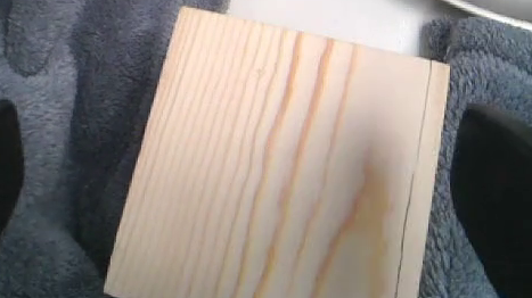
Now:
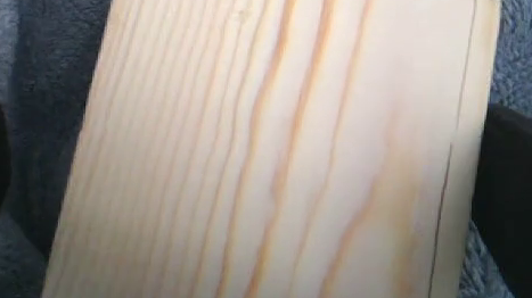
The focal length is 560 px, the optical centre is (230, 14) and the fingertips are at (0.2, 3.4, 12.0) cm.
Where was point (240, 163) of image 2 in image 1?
[255, 185]
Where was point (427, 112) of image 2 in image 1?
[395, 149]
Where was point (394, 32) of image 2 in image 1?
[371, 89]
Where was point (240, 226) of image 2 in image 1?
[255, 231]
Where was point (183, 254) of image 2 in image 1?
[212, 252]
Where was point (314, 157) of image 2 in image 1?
[312, 180]
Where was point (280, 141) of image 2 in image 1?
[286, 169]
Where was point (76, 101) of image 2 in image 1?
[120, 143]
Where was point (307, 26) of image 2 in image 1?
[306, 83]
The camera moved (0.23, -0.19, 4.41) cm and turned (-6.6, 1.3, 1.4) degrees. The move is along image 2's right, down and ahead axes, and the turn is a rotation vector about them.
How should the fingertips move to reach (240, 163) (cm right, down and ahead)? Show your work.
Same point in image 1: (255, 185)
Lens distortion: small
With the camera's turn undone = (255, 185) rotated by (6.6, -1.3, -1.4) degrees = (245, 116)
Parallax in y = 116 − 163 = -47 px
Pixels from centre = 116 − 14 = 102 px
Depth = (focal length × move down − pixels from centre × move ahead) / parallax = (560 × (-0.19) − 102 × 4.41) / (-47) = (-106.4 − 449.82) / (-47) = -556.22 / (-47) = 11.8 cm
Right of the camera = (x − centre x) × depth / focal length = (240 − 230) × 11.8 / 560 = 0.2 cm
Down from the camera = (y − centre y) × depth / focal length = (163 − 14) × 11.8 / 560 = 3.1 cm
From the fingertips = (right, down, depth) − fingertips = (0.2, 3.1, 11.8) − (0.2, 3.4, 12.0) = (0.0, -0.3, -0.2) cm
Between the fingers? yes
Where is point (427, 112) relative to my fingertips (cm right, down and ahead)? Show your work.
Same point in image 1: (395, 149)
Lens distortion: small
With the camera's turn undone = (395, 149) rotated by (6.6, -1.3, -1.4) degrees = (380, 78)
Parallax in x = 380 − 427 = -47 px
Pixels from centre = 380 − 230 = 150 px
Depth = (focal length × move right − pixels from centre × move ahead) / parallax = (560 × 0.23 − 150 × 4.41) / (-47) = (128.8 − 661.5) / (-47) = -532.7 / (-47) = 11.3 cm
Right of the camera = (x − centre x) × depth / focal length = (427 − 230) × 11.3 / 560 = 4.0 cm
Down from the camera = (y − centre y) × depth / focal length = (112 − 14) × 11.3 / 560 = 2.0 cm
From the fingertips = (right, down, depth) − fingertips = (4.0, 2.0, 11.3) − (0.2, 3.4, 12.0) = (3.8, -1.4, -0.7) cm
Between the fingers? maybe
